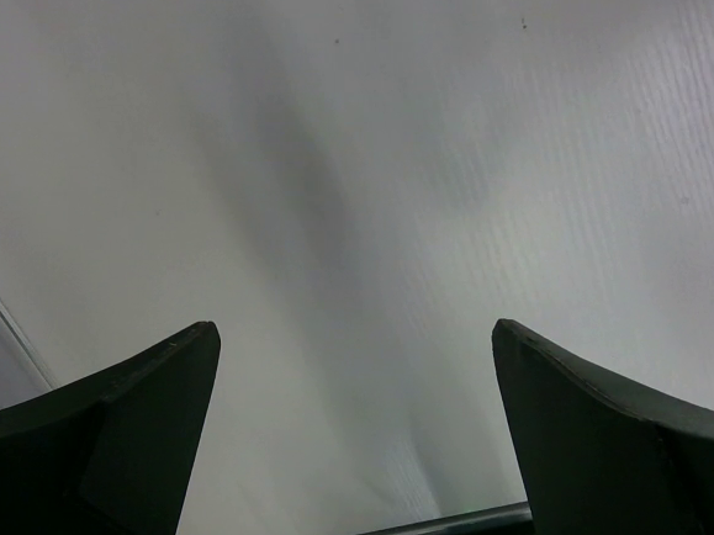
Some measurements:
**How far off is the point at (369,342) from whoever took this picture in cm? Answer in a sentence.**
The depth of the point at (369,342) is 28.5 cm.

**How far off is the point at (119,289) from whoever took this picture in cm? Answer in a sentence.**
The depth of the point at (119,289) is 29.5 cm.

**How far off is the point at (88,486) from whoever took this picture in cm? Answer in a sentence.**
The depth of the point at (88,486) is 7.8 cm.

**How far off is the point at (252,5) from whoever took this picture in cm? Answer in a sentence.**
The depth of the point at (252,5) is 22.7 cm.

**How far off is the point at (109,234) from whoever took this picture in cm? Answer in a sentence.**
The depth of the point at (109,234) is 28.2 cm.

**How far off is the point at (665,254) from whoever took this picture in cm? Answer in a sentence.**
The depth of the point at (665,254) is 24.3 cm.

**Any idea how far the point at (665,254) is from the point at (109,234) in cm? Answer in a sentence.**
The direct distance between the point at (665,254) and the point at (109,234) works out to 30.6 cm.

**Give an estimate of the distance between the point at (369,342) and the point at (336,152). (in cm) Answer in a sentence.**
Measured point to point, the point at (369,342) and the point at (336,152) are 11.1 cm apart.

